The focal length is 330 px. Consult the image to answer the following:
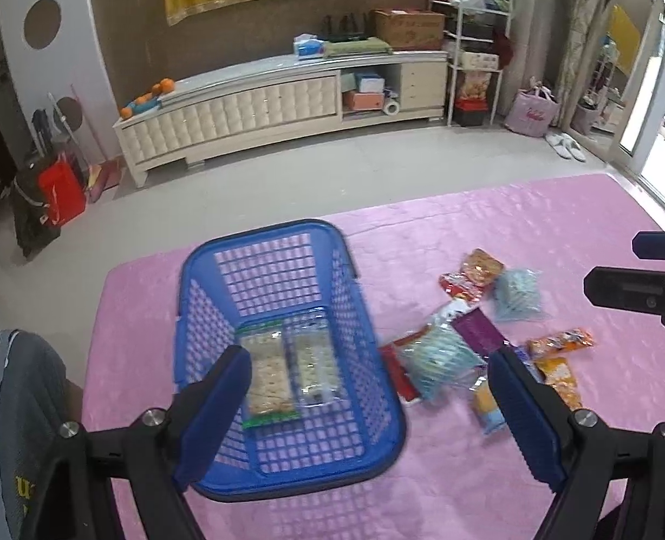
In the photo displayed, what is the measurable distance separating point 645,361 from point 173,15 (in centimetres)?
198.9

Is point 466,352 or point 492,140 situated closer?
point 466,352

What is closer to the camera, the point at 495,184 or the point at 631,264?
the point at 631,264

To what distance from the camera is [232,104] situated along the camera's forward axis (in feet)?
4.36

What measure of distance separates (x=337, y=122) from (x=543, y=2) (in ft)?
4.40

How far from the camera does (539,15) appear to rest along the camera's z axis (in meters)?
1.10

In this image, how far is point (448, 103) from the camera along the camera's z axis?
5.117 feet

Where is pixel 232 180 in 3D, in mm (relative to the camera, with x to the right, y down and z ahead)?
(-457, -393, 1408)

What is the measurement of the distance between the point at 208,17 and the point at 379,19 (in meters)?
0.88

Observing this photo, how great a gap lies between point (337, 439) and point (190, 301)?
0.20 metres

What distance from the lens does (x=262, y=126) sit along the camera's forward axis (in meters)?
1.46

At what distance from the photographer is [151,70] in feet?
4.47

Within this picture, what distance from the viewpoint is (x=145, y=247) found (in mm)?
1193

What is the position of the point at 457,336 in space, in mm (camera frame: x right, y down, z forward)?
(136, 75, 342)

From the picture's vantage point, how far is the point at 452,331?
0.35 m

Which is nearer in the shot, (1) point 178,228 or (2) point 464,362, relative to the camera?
(2) point 464,362

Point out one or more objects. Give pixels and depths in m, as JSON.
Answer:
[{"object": "blue basket", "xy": [287, 354], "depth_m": 0.381}, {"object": "long white cabinet", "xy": [281, 111], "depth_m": 1.418}, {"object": "pink-covered table", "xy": [579, 230], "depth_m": 0.475}]

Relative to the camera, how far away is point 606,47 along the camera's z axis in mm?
1337
